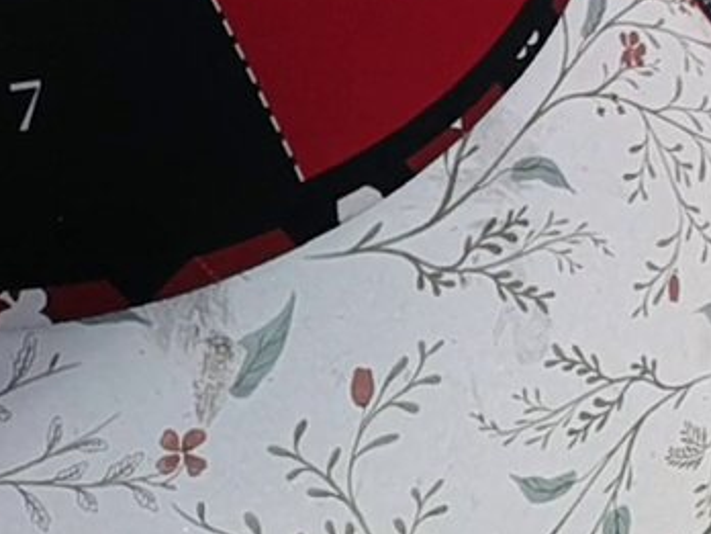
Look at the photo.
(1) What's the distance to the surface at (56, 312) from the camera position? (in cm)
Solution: Maybe 16.5 cm.
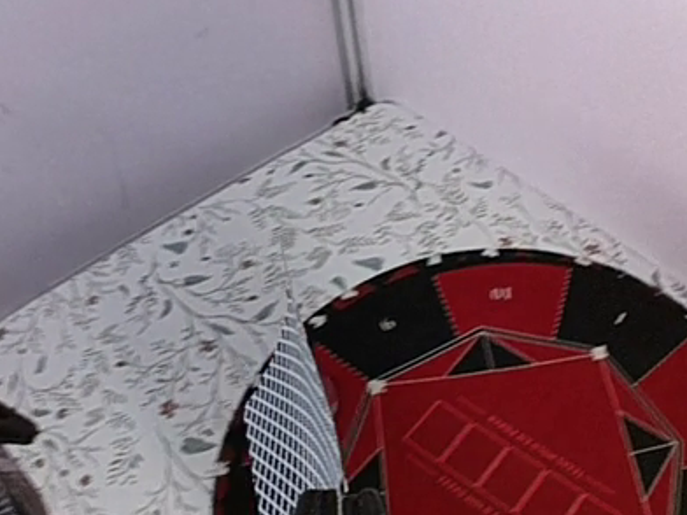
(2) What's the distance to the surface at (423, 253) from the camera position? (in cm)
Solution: Maybe 61.6 cm.
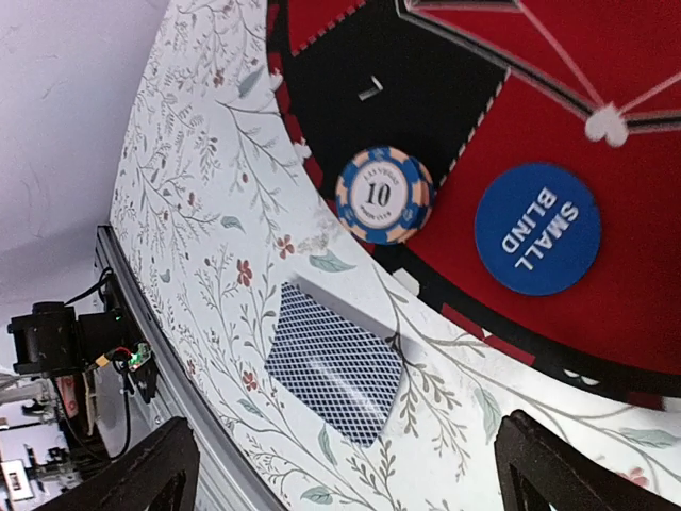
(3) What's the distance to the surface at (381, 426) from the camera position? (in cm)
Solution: Maybe 16.9 cm.
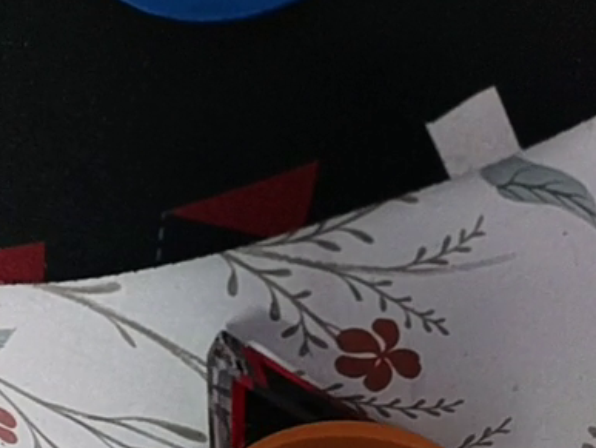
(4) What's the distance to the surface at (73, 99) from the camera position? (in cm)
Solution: Maybe 7.5 cm.
